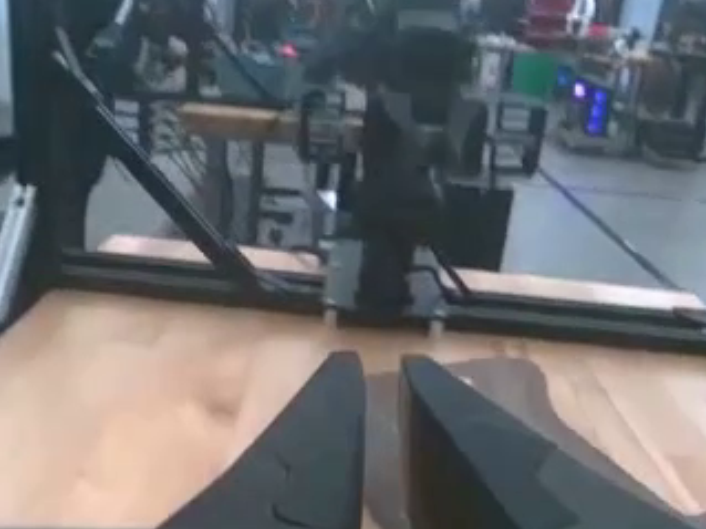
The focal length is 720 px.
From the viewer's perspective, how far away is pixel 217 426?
0.53 m

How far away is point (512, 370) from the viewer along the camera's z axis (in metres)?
0.51

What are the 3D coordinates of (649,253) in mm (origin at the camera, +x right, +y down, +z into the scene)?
(1517, -56, 3775)

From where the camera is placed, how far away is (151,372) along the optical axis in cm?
59.6

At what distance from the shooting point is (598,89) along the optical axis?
4780 mm

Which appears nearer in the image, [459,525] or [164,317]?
[459,525]

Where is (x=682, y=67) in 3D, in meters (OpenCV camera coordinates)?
(2.114, -1.266, 4.747)

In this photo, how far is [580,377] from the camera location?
0.68 m

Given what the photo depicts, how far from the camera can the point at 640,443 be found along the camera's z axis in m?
0.58

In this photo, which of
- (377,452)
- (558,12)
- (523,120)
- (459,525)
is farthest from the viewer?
(558,12)

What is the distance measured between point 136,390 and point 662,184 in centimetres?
479.0

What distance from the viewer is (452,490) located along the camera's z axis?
0.08 metres

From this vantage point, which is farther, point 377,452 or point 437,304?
point 437,304

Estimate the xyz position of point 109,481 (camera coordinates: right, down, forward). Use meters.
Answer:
(-0.159, 0.142, 0.457)

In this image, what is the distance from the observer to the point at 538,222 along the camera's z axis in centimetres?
393.9

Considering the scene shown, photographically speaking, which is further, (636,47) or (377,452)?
(636,47)

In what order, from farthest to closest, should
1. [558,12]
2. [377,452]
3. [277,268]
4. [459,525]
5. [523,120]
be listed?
[558,12] > [277,268] > [523,120] > [377,452] > [459,525]

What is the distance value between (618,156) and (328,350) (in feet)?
15.32

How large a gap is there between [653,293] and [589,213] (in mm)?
3473

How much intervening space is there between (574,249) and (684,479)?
3179 mm

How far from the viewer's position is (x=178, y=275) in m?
0.75

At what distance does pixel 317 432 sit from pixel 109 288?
706mm

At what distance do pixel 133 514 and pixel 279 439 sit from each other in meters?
0.40
